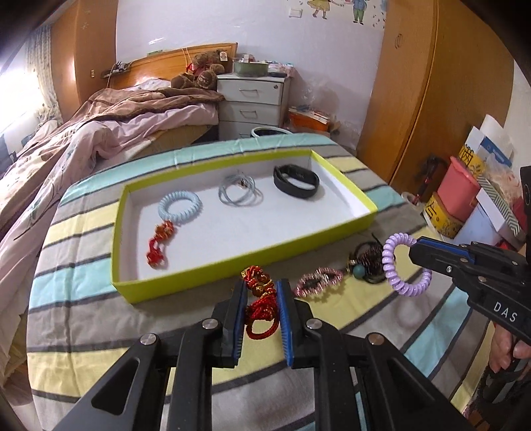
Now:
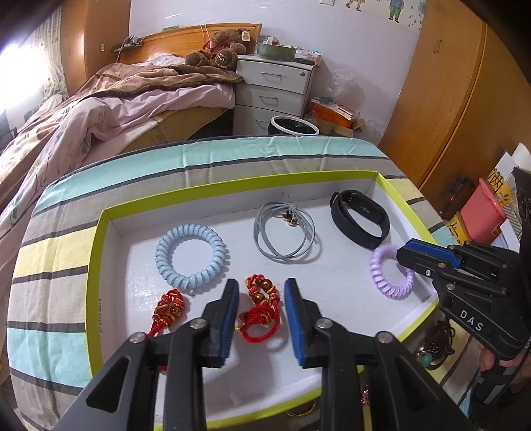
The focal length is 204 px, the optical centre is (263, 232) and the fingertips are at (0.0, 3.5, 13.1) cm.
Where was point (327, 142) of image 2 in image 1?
[280, 139]
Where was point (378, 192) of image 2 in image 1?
[314, 164]
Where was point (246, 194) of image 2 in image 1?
[215, 172]
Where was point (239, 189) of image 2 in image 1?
[209, 169]
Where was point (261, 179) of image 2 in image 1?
[223, 161]
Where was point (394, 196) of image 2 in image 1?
[327, 166]
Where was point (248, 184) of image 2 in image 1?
[213, 165]
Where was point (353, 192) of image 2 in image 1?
[290, 165]
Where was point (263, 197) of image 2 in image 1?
[225, 174]
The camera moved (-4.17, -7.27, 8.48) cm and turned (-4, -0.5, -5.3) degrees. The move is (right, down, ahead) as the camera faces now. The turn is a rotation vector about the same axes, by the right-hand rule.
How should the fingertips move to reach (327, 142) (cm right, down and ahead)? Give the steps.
Match in image 1: (280, 139)
Lens distortion: too large to triangulate
Estimated depth ≈ 28.6 cm
Right of the camera ≈ 9.9 cm
Down from the camera ≈ -14.0 cm
Offset = (right, down, depth) − fingertips = (9.9, -14.0, 28.6) − (0.0, 3.5, 13.1) = (9.9, -17.5, 15.5) cm
Between the fingers? no
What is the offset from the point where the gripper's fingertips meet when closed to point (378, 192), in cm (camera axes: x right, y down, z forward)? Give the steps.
Match in image 1: (314, 164)
Lens distortion: too large to triangulate
Estimated depth ≈ 20.9 cm
Right of the camera ≈ 13.5 cm
Down from the camera ≈ -4.7 cm
Offset = (right, down, depth) − fingertips = (13.5, -4.7, 20.9) − (0.0, 3.5, 13.1) = (13.5, -8.2, 7.8) cm
Between the fingers? no
